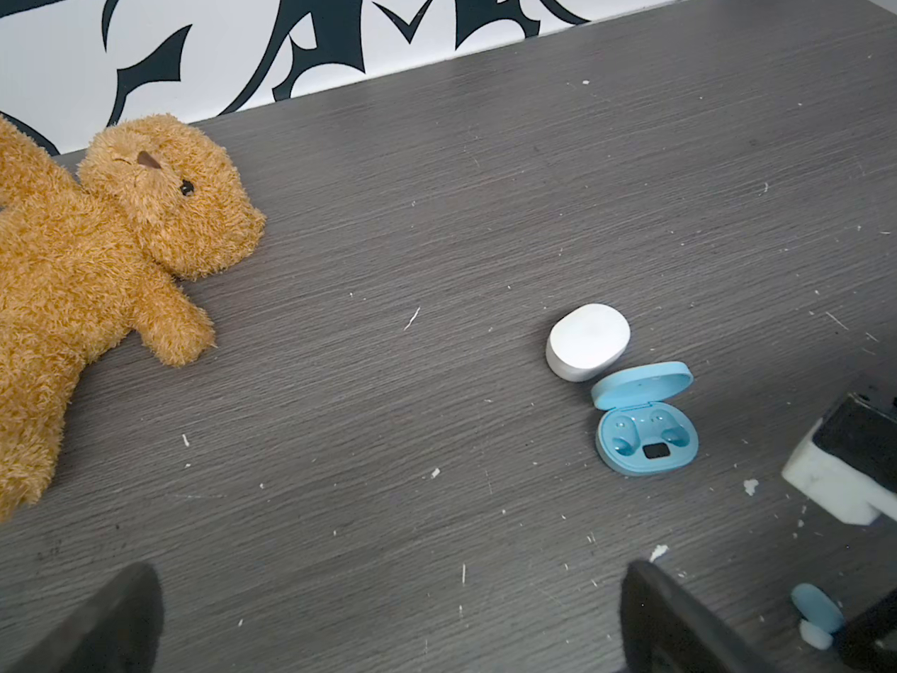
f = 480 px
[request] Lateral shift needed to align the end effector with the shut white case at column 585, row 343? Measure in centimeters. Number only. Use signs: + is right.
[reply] 14.2
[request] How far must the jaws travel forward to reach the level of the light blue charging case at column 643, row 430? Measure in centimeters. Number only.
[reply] 17.7
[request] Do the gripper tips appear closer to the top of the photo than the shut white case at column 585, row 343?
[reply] nope
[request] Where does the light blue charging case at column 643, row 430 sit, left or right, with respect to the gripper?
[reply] right
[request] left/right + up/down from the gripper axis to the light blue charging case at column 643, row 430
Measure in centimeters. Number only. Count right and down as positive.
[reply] 16.7, 10.6
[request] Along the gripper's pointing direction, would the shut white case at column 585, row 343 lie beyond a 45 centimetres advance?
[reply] nope
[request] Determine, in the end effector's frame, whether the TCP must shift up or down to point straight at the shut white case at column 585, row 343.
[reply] down
